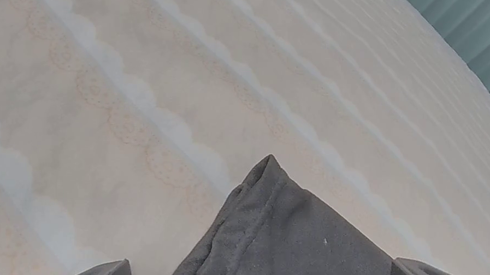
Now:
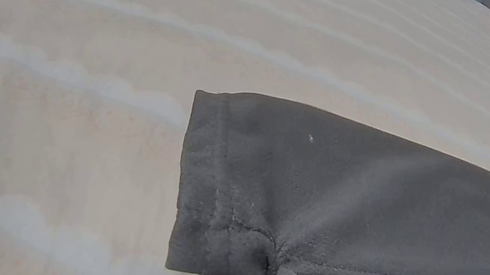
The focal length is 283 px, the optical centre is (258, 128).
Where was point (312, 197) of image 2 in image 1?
out of view
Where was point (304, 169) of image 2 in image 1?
[309, 274]
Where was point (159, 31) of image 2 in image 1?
[231, 83]
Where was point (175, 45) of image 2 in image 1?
[241, 104]
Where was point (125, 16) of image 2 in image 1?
[207, 53]
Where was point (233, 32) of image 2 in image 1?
[295, 109]
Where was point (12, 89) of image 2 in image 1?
[81, 88]
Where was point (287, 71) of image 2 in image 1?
[328, 167]
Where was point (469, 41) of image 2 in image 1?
out of view
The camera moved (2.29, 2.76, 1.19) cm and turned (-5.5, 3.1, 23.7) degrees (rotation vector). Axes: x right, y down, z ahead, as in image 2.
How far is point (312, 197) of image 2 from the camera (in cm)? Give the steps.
In image 1: out of view, so can't triangulate
Estimated depth ≈ 12.2 cm
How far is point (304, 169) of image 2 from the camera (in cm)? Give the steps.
In image 1: (309, 274)
Lens distortion: too large to triangulate
Estimated depth ≈ 13.1 cm
